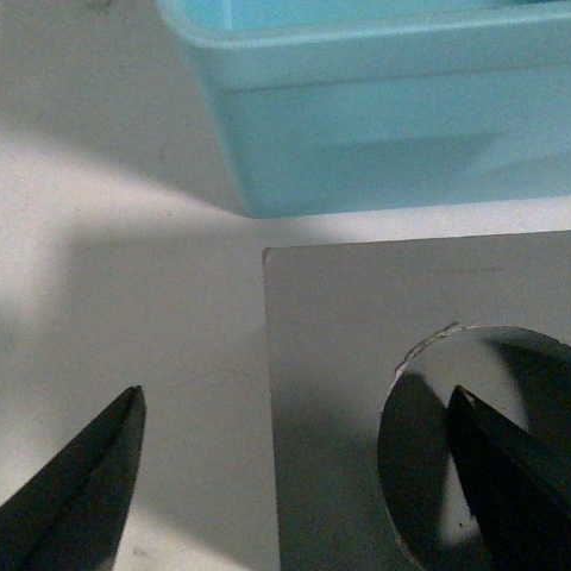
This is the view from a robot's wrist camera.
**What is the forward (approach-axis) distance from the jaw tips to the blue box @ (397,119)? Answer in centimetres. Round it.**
The forward distance from the fingertips along the approach axis to the blue box @ (397,119) is 5 centimetres.

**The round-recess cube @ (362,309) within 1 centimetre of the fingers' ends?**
No

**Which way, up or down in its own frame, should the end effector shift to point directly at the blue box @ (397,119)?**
To aim directly at the blue box @ (397,119), the end effector must shift, in its own frame, up.

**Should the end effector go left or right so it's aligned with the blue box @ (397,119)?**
Aligning the TCP with the blue box @ (397,119) requires a shift to the right.

